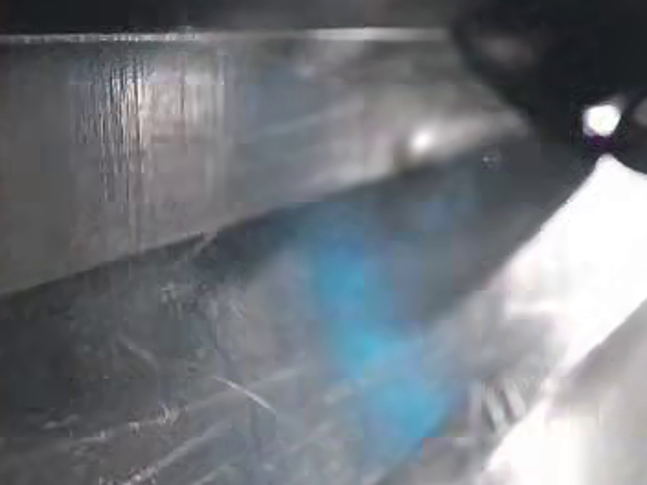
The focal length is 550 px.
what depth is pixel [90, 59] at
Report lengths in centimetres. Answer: 6.2
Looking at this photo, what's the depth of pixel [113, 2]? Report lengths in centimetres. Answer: 5.9
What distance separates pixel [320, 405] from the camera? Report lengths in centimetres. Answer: 7.9
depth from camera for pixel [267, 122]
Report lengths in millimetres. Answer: 75
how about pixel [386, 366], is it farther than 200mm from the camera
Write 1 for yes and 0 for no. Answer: 0
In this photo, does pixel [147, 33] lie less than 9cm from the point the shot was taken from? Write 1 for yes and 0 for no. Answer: 1
